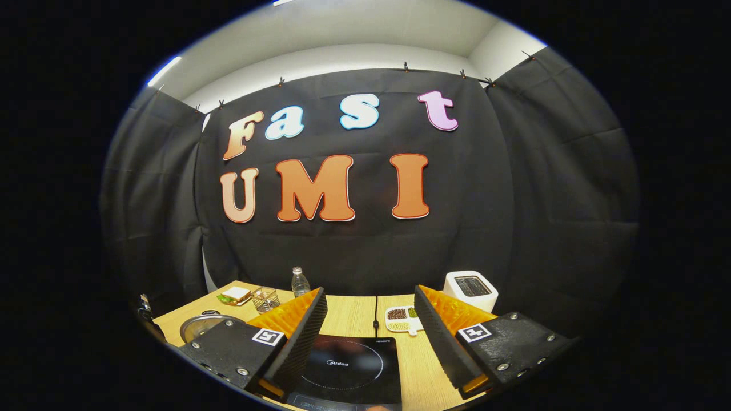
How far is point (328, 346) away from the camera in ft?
1.18

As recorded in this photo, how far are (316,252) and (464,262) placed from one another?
68.6 centimetres

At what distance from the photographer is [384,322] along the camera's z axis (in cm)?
50.0

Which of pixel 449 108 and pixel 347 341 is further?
pixel 449 108

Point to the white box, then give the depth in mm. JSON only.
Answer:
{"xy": [471, 288], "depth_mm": 402}

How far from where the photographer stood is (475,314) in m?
0.08

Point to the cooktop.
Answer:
(348, 365)

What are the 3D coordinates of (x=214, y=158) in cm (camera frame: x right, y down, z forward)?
(-91.1, -34.6, 76.6)

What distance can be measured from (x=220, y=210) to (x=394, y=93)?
1.18 m

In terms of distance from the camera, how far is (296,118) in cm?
76.7

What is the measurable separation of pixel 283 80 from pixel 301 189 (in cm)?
84.8

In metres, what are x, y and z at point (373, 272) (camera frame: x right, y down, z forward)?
(0.029, 0.316, 0.772)

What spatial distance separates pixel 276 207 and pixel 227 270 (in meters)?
0.53

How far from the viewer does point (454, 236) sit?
742mm

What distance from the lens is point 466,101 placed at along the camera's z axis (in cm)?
72.3

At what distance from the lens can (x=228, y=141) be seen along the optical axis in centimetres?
77.4

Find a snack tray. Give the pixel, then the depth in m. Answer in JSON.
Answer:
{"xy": [402, 319], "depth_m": 0.494}

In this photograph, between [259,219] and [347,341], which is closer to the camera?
[347,341]

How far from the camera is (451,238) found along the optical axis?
743mm

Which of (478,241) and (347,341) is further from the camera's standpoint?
(478,241)
